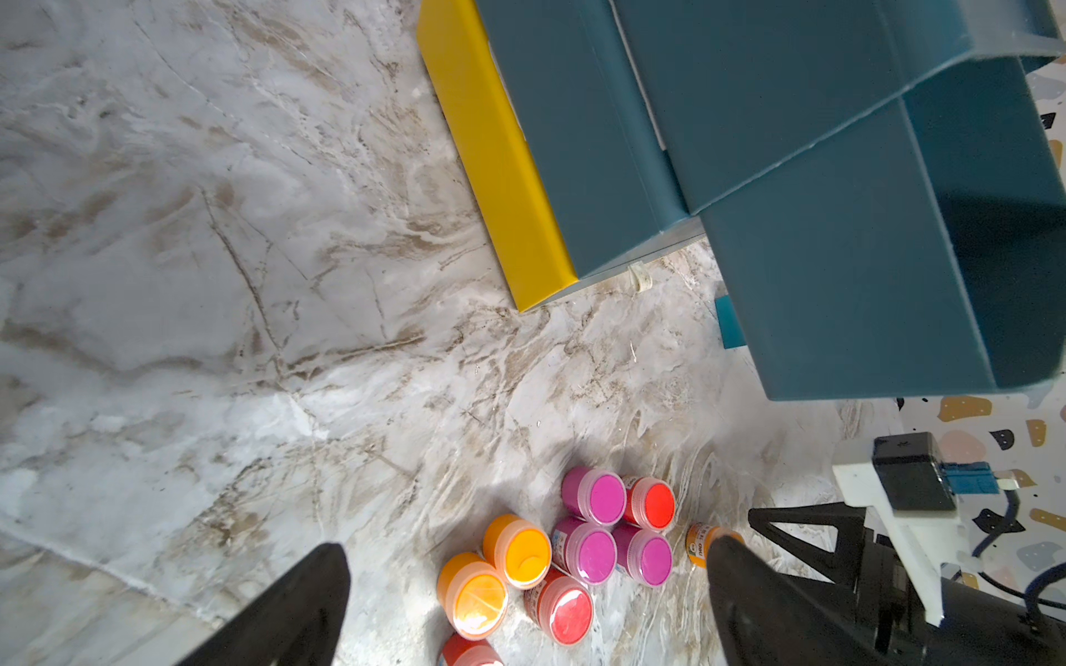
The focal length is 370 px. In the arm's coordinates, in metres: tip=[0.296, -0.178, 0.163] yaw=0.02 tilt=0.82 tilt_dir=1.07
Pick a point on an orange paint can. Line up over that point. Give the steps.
Orange paint can: at (516, 546)
Going straight down, the gripper lands at: (411, 487)
Gap right in the picture ≈ 0.056 m
Gap up in the picture ≈ -0.032 m
Picture right, in the arm's axes = (cos(yaw), sin(yaw)) = (cos(0.02), sin(0.02)) = (1.000, 0.020)
Picture up, in the arm's axes = (-sin(yaw), cos(yaw)) = (-0.020, 1.000)
Move = gap right · picture right + gap up · picture up = 0.056 · (1.000, 0.020) + (-0.032) · (-0.020, 1.000) = (0.057, -0.031) m
Goal = tip + move = (0.296, -0.178) + (0.057, -0.031) = (0.353, -0.209) m
Length of the move = √(0.057² + (-0.031)²) = 0.065 m
Already lined up (within 0.02 m)? 0.065 ≥ 0.02, so no
